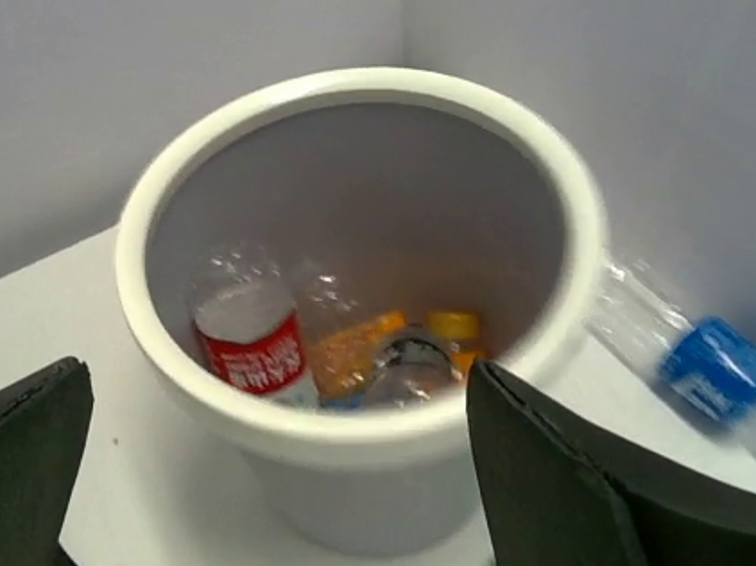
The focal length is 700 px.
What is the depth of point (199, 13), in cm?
69.9
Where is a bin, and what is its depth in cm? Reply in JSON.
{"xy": [412, 180], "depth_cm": 47.9}
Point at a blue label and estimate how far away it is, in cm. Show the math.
Position in the image: (715, 368)
Endpoints: (695, 405), (747, 342)
Size in pixels = √((747 - 695)² + (405 - 342)²) = 82 px
Actual size ≈ 6.2 cm
Distance = focal length · actual size / size in pixels = 700 · 6.2 / 82 = 52.9 cm
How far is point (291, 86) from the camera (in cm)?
44.8
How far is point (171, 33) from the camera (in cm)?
69.9
